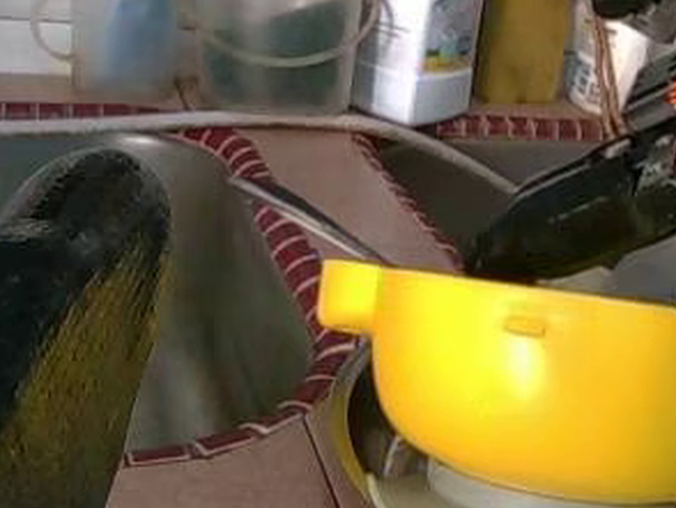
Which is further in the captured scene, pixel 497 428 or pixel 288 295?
pixel 288 295

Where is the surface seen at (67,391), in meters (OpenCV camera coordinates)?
(-0.021, 0.010, 0.074)

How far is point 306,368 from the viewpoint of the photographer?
380mm

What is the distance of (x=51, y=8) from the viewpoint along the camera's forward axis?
24.51 inches

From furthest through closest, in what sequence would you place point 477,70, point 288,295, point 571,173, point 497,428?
point 477,70, point 288,295, point 571,173, point 497,428

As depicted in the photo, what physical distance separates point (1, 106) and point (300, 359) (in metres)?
0.297

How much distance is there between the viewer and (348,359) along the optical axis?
1.061 ft

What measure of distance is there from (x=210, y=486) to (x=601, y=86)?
526 mm

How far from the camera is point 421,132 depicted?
25.54 inches

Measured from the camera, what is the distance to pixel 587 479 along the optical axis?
22.0 centimetres

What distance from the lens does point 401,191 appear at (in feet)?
1.720

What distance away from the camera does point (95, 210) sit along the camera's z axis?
0.086 meters

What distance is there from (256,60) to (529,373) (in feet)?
1.252

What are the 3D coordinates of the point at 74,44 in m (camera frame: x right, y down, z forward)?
(-0.171, -0.137, 0.595)

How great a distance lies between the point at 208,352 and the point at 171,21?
211mm

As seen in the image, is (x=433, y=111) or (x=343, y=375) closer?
(x=343, y=375)

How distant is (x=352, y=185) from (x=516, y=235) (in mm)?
235

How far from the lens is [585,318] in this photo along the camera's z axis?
0.211 m

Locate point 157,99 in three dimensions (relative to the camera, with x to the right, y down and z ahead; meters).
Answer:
(-0.119, -0.103, 0.607)

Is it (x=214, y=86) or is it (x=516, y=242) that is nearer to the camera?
(x=516, y=242)

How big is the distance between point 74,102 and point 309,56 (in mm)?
156

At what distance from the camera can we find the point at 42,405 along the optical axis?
0.069m

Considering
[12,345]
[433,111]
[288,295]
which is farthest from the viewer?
[433,111]
